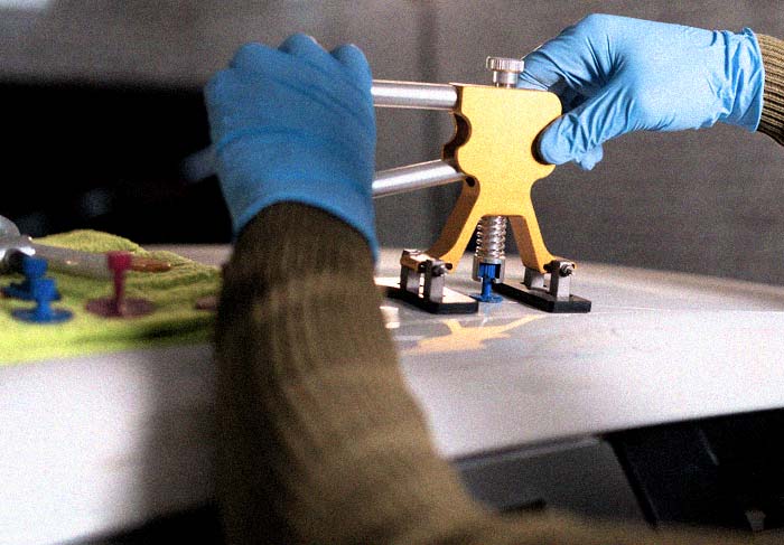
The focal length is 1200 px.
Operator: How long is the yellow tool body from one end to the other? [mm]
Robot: 120mm
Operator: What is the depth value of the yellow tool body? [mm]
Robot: 756mm
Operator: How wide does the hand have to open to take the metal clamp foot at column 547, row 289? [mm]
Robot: 33mm
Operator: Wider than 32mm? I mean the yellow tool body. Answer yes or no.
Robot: yes
